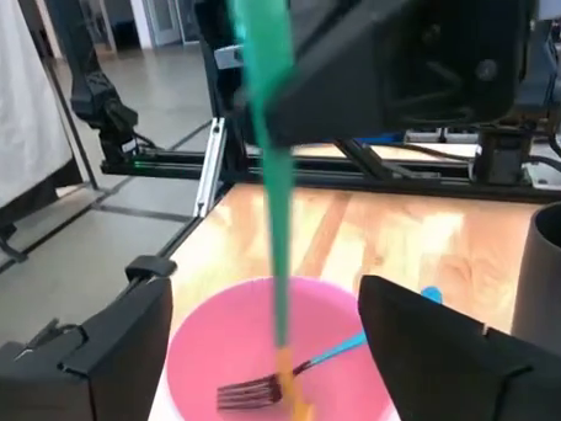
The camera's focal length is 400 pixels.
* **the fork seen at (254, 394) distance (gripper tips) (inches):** 8.1
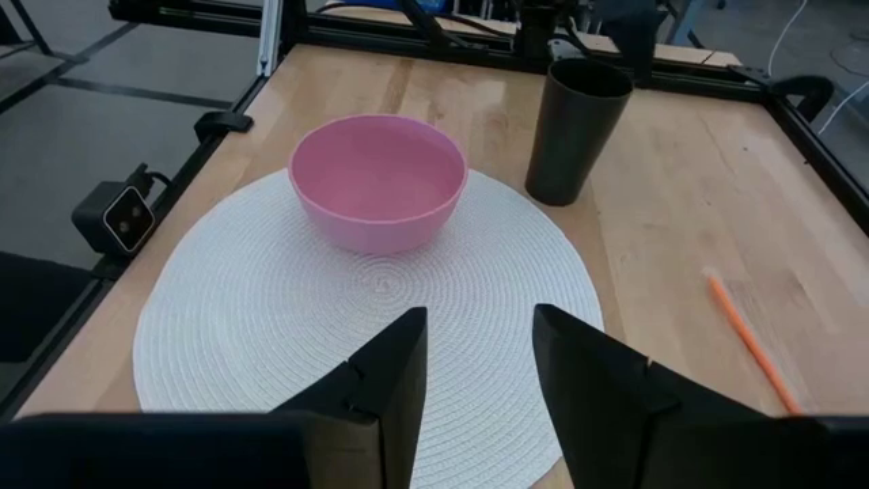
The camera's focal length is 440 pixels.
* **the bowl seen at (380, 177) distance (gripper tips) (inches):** 13.5
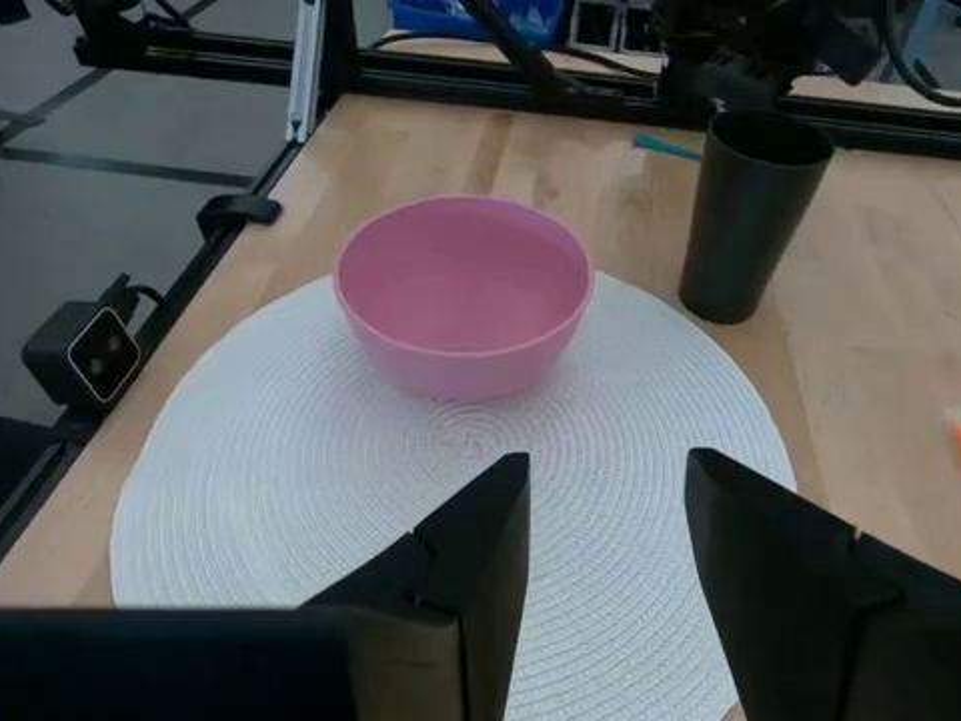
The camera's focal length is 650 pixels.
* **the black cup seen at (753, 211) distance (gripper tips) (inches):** 13.2
